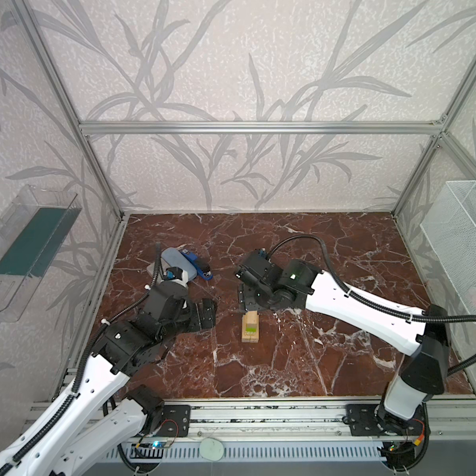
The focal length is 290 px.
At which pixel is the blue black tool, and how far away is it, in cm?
(202, 268), 101.2 cm
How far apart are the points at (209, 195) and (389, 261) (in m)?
0.748
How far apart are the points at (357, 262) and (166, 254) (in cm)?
70.4
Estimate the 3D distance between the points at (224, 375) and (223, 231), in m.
0.546
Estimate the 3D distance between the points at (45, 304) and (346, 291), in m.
0.831
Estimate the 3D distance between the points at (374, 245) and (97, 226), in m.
1.077
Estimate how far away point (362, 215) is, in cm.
124.5
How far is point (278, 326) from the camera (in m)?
0.924
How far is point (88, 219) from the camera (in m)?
1.069
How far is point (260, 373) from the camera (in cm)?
83.2
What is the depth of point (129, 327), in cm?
50.7
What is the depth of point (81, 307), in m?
1.010
